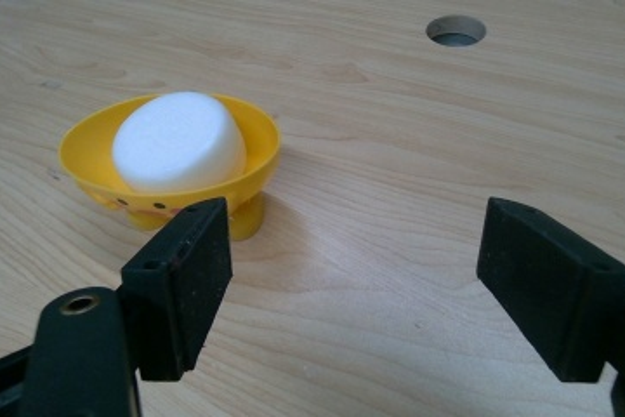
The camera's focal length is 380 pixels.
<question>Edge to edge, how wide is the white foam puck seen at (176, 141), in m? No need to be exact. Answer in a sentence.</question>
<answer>Side to side, the width of the white foam puck seen at (176, 141) is about 0.07 m.</answer>
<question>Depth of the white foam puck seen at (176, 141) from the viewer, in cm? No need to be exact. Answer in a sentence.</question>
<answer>The white foam puck seen at (176, 141) has a depth from the camera of 19 cm.</answer>
